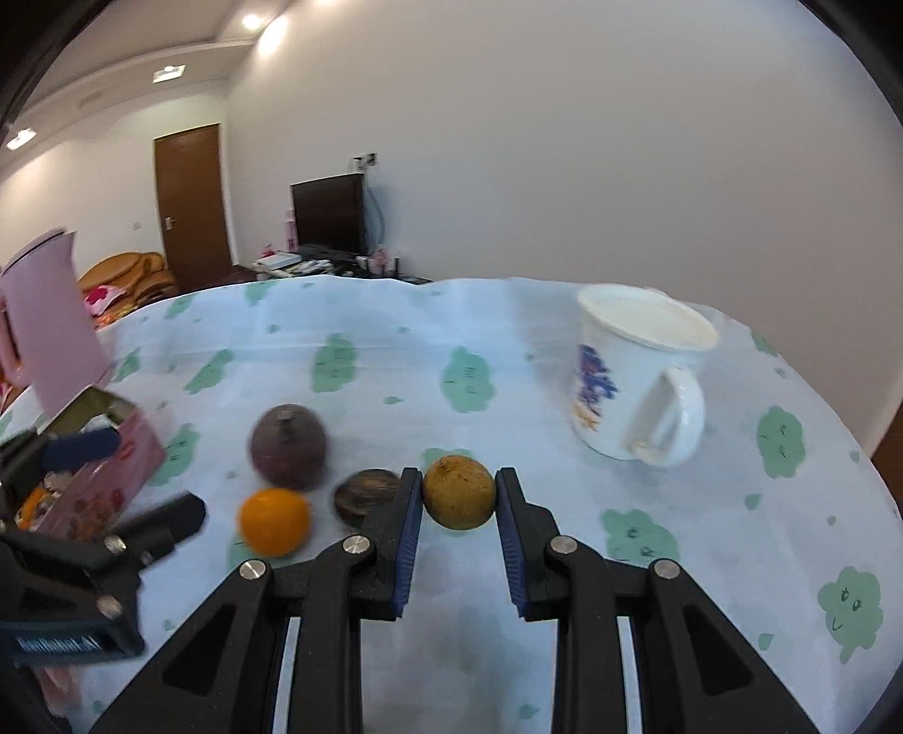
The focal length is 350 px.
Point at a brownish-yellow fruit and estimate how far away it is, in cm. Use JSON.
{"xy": [459, 492], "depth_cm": 10.7}
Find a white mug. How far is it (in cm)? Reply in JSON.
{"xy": [632, 384], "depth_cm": 18.0}
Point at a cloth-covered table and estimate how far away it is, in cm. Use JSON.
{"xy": [678, 480], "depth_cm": 19.5}
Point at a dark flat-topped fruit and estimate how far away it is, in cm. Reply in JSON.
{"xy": [362, 497], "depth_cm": 16.2}
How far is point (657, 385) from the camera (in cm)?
17.1
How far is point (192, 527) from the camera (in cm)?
9.8
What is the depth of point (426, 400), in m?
0.269
